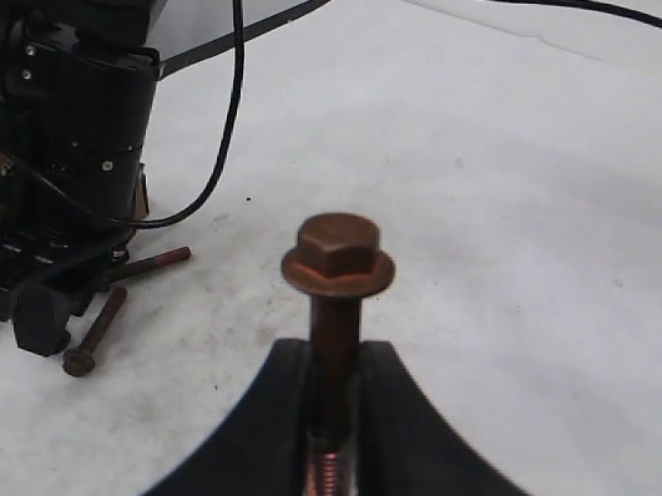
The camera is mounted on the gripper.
Which has the lower depth value, the copper bolt at (338, 261) or the surface at (606, 435)?
The copper bolt at (338, 261).
Not the pixel distance, the real one: how far is the copper bolt at (338, 261) from the surface at (529, 42) (m)?
About 0.771 m.
If you measured from the camera, would the surface at (277, 217) or the surface at (228, 62) be closer?
The surface at (277, 217).
Verify: the surface at (405, 186) has smaller depth from the camera than the surface at (529, 42). (yes/no)
Yes.
Say the depth of the surface at (56, 50). (in m)
About 0.290 m.
Any idea how far the surface at (405, 186) is from the surface at (606, 435) (m)?
About 0.262 m.
How far from the camera would you say the surface at (633, 221) is (m)?
About 0.525 m.
Estimate how far the surface at (633, 221) lies from the surface at (277, 217) in the physical scene. (in m)
About 0.301 m.
